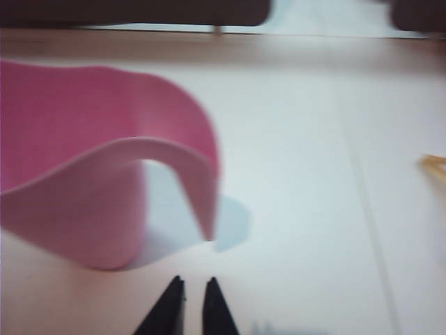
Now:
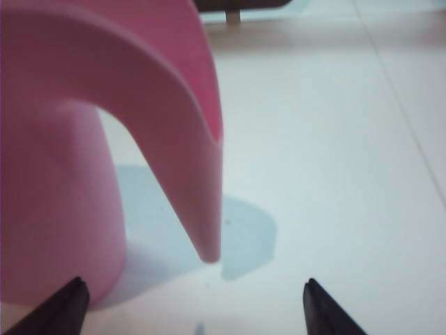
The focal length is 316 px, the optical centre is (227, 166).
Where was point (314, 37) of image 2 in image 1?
[286, 55]
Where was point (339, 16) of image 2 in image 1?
[307, 35]
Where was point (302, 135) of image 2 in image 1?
[271, 144]
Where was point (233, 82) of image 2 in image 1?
[218, 94]
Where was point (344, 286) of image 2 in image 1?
[293, 254]
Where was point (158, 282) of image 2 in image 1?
[169, 253]
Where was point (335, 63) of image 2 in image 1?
[300, 82]
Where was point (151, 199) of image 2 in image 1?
[159, 193]
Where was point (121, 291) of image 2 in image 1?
[143, 259]
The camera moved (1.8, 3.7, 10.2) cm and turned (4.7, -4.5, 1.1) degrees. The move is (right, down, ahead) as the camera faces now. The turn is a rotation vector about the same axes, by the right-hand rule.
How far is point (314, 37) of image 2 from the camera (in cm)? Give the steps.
In image 1: (286, 55)
Lens distortion: small
Corrected for the turn = (286, 55) rotated by (-4.7, 4.5, -1.1) degrees = (308, 80)
Parallax in y = 80 - 37 = 43 px
Pixels from centre = 80 - 166 = -86 px
Depth = (focal length · move down - pixels from centre · move ahead) / parallax = (316 · 3.7 - (-86) · 10.2) / 43 = (1169.2 - (-877.2)) / 43 = 2046.4 / 43 = 47.6 cm
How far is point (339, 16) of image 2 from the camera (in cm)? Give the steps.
In image 1: (307, 35)
Lens distortion: small
Corrected for the turn = (307, 35) rotated by (-4.7, 4.5, -1.1) degrees = (329, 60)
Parallax in y = 60 - 16 = 44 px
Pixels from centre = 60 - 166 = -106 px
Depth = (focal length · move down - pixels from centre · move ahead) / parallax = (316 · 3.7 - (-106) · 10.2) / 44 = (1169.2 - (-1081.2)) / 44 = 2250.4 / 44 = 51.1 cm
